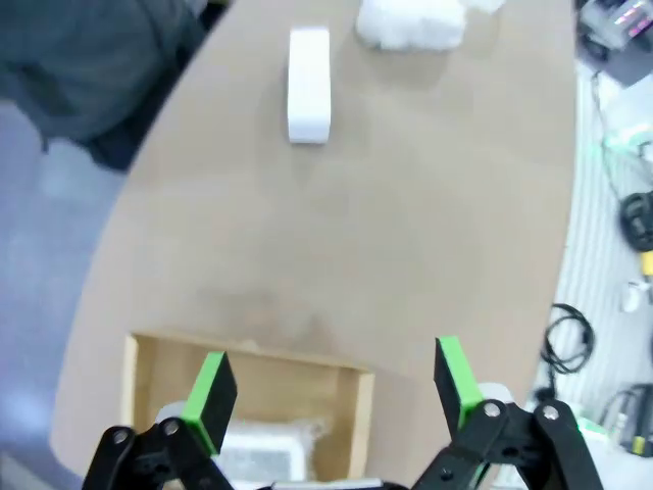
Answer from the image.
Less than 73 centimetres between the lens and the cardboard box at [277, 392]?
Yes.
Less than 23 centimetres between the lens and the spot at [285, 470]?
No.
Less than 90 centimetres between the lens and the spot at [550, 273]?
Yes.
